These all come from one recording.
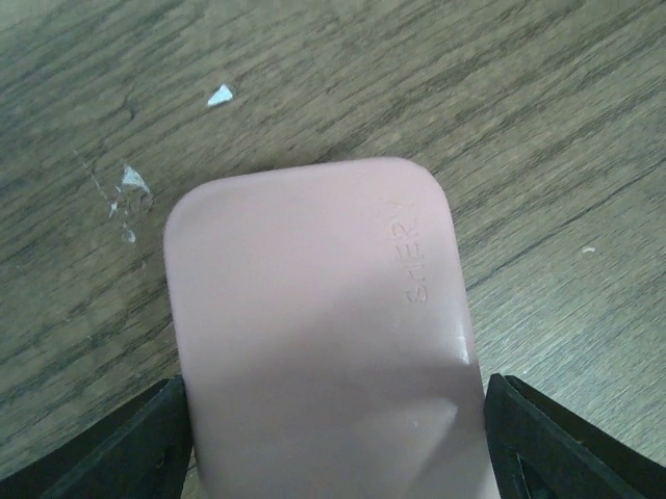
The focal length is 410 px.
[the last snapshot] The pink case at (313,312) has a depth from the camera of 0.09 meters.
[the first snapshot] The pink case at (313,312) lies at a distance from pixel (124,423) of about 0.04 meters.
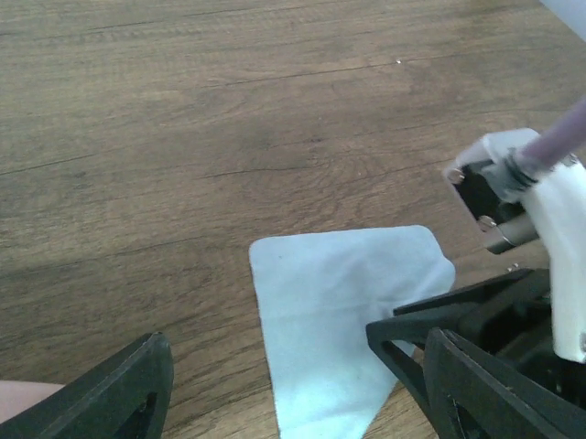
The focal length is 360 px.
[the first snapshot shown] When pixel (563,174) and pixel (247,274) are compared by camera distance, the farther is pixel (563,174).
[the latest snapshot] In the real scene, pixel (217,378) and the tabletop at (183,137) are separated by 0.17 meters, point to point.
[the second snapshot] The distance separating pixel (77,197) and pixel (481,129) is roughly 0.34 meters.
